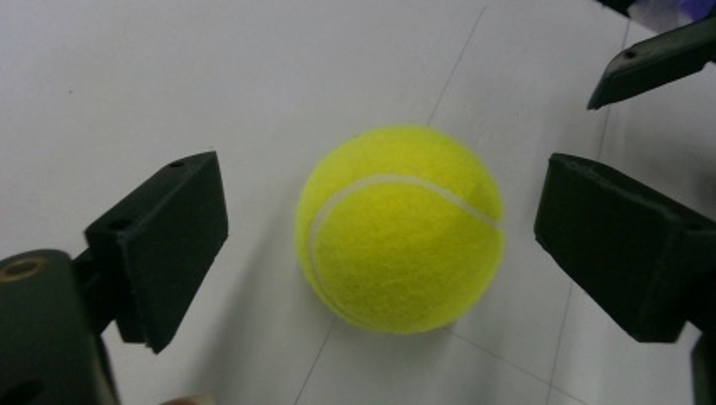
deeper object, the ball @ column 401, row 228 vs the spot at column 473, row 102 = The spot at column 473, row 102.
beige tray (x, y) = No beige tray in this image.
